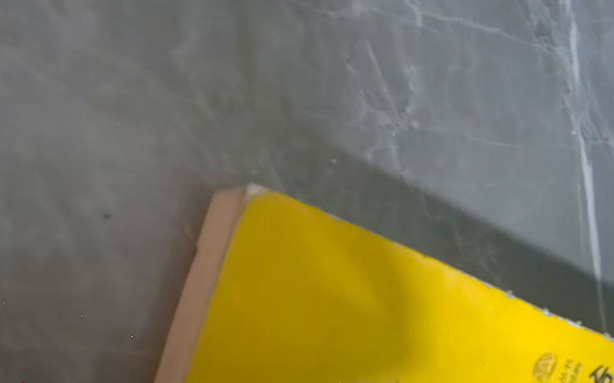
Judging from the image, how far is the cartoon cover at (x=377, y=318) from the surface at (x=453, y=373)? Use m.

0.030 metres

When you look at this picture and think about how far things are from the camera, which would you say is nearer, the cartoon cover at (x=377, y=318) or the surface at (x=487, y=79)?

The cartoon cover at (x=377, y=318)

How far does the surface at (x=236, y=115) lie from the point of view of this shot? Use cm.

10.9 centimetres

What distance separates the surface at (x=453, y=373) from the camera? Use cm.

11.7 centimetres

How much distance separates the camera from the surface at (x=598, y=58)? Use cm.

18.1 centimetres

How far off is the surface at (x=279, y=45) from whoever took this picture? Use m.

0.115 metres

